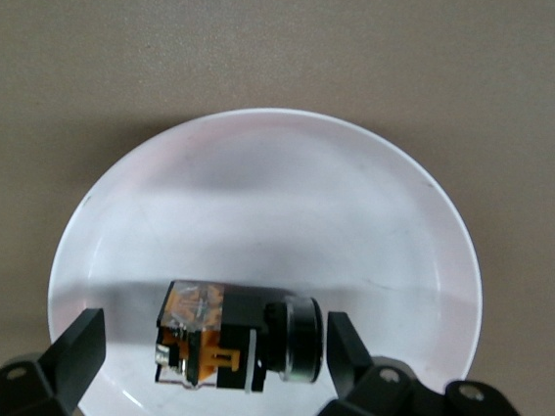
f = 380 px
Side of the gripper the pale pink plate seen at (272, 200) is on (as seen in the image): right
the location of the pale pink plate seen at (272, 200) relative to the orange switch seen at (237, 342), in camera left/right, up/down, forward/back: 2 cm to the right, 5 cm up and 2 cm forward
